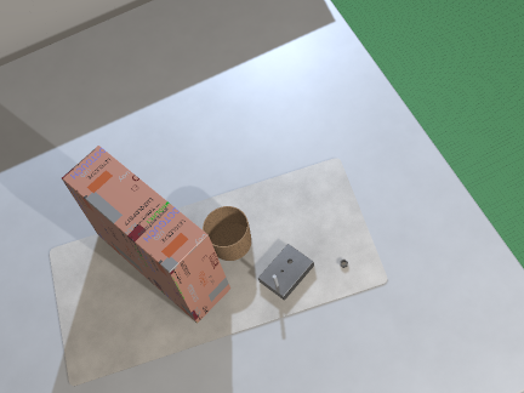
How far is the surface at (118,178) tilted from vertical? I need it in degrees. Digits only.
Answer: 90
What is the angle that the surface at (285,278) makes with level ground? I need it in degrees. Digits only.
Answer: 2
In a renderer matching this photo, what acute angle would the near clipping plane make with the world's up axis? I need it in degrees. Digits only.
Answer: 59
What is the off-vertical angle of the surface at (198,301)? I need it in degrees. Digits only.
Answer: 0
